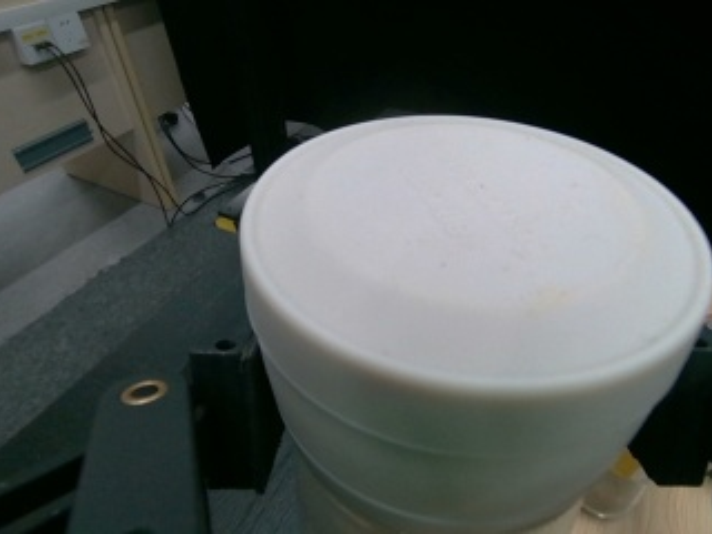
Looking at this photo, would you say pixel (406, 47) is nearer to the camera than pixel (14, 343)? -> Yes
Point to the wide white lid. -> (472, 323)
